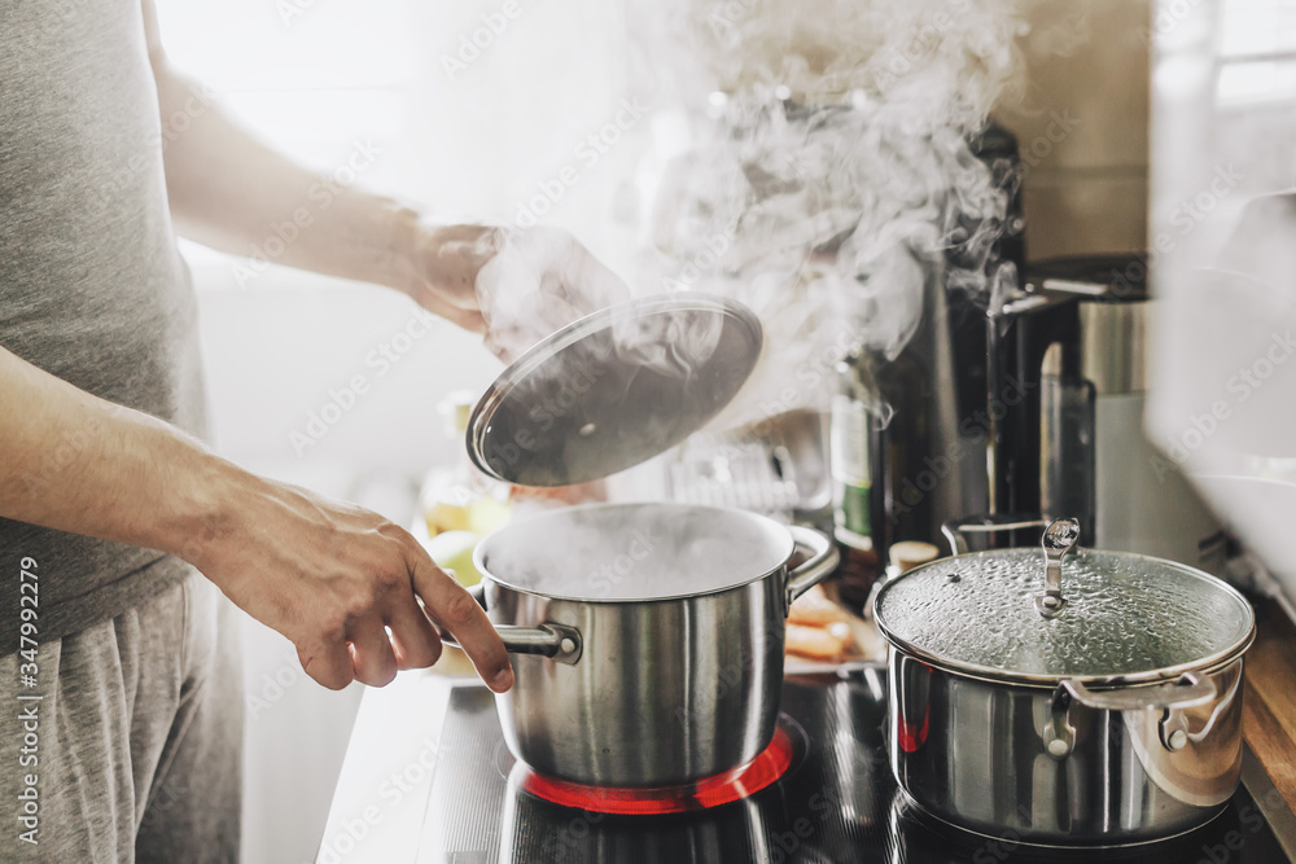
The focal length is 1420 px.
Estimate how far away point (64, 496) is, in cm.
89.8
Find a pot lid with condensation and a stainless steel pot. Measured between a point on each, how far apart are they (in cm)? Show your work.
Pot lid with condensation: pixel (1073, 636), depth ≈ 89.6 cm
Stainless steel pot: pixel (1065, 694), depth ≈ 84.6 cm
Gap in the image plane ≈ 3.4 cm
Depth gap = 89.6 - 84.6 = 5.0 cm
Distance = sqrt(gap in the image plane^2 + depth gap^2) = sqrt(3.4^2 + 5.0^2) = 6.0 cm
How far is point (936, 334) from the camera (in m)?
1.34
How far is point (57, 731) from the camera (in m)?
1.08
